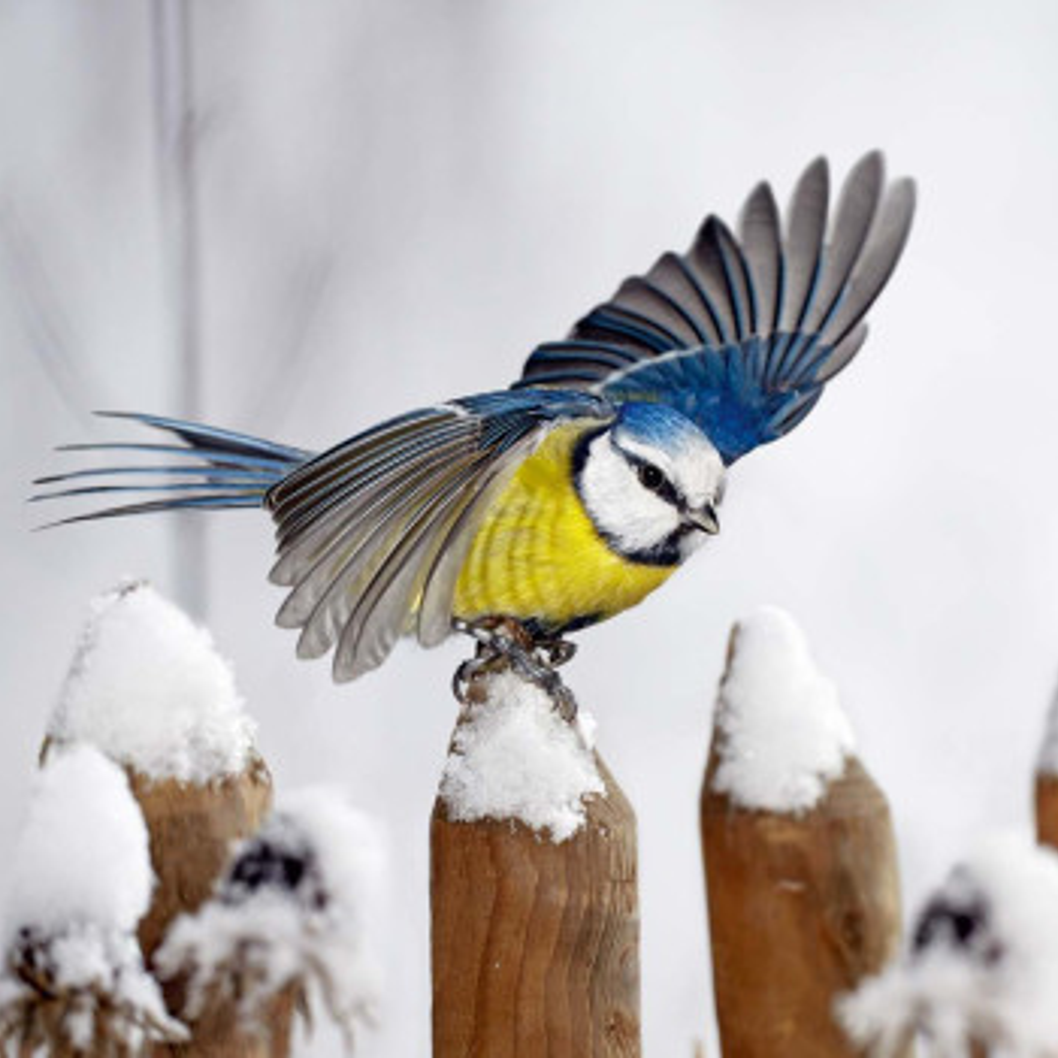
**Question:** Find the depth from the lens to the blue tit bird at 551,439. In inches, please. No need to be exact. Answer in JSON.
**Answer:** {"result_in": 20}

